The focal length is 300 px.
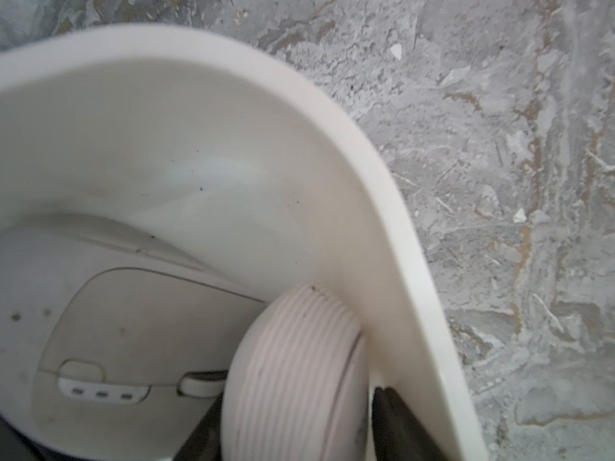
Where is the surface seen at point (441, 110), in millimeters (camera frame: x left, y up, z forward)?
(-55, 47, 123)

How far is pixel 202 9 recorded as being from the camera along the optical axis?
11.1cm

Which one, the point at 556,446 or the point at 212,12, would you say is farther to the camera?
the point at 556,446

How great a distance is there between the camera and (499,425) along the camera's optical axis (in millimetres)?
135

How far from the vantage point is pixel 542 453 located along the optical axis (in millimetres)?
138

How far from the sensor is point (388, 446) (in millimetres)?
76

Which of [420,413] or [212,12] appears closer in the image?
[420,413]

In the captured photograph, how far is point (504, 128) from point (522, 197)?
0.03m

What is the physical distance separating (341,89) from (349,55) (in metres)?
0.01

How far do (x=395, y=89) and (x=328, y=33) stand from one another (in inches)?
1.31

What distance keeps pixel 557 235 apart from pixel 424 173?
68 mm

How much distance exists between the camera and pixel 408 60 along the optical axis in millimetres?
121

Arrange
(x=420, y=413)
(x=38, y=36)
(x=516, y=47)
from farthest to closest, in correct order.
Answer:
(x=516, y=47) → (x=38, y=36) → (x=420, y=413)

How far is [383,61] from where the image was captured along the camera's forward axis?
0.392ft

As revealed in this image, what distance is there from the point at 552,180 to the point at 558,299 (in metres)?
0.05

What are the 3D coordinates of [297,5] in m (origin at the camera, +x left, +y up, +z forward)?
(0.004, 0.081, 0.114)

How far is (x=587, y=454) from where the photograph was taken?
0.14 m

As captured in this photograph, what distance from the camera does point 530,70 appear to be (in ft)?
0.42

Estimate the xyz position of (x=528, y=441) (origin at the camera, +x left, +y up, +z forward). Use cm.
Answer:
(-10.2, -9.2, 13.7)

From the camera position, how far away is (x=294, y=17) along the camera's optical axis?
0.376 feet

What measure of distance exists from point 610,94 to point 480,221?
8.0cm

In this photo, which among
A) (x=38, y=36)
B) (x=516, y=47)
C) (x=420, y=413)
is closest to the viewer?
(x=420, y=413)
